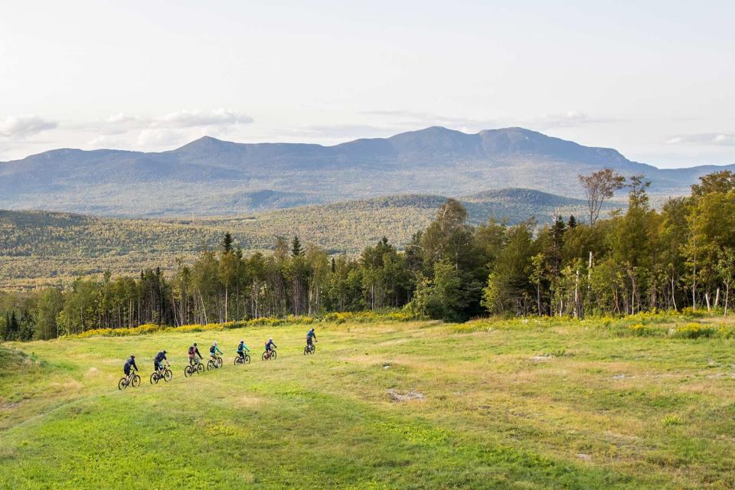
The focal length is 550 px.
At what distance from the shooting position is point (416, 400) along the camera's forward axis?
24.5m

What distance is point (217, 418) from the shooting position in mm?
22797

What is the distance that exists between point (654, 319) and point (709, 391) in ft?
60.4

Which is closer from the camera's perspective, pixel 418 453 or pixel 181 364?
pixel 418 453

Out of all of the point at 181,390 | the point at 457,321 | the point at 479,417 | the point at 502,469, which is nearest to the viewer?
the point at 502,469

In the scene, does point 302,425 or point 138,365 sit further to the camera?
point 138,365

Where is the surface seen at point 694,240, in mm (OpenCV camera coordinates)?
(29728, -382, 49625)

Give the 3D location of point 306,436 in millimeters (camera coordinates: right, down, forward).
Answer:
(-2254, 7103, 20234)

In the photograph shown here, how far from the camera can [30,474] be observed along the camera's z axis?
17203 mm

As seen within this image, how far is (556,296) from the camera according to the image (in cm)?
6028

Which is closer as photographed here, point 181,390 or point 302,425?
point 302,425

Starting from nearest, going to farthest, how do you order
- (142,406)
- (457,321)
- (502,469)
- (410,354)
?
(502,469)
(142,406)
(410,354)
(457,321)

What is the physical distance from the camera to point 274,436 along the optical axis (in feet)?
67.1

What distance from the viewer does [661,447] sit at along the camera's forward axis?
1691 cm

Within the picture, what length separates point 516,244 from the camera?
66562 mm

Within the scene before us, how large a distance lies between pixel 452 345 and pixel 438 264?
30637 millimetres

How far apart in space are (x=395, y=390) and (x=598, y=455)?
11.5m

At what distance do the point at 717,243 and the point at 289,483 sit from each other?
48.0 m

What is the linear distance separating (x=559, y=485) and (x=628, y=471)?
213 centimetres

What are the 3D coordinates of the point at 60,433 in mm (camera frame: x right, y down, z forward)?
(-12119, 7459, 21594)

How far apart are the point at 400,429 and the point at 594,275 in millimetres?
40990

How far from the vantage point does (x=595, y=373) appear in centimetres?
2719

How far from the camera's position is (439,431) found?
64.9 ft
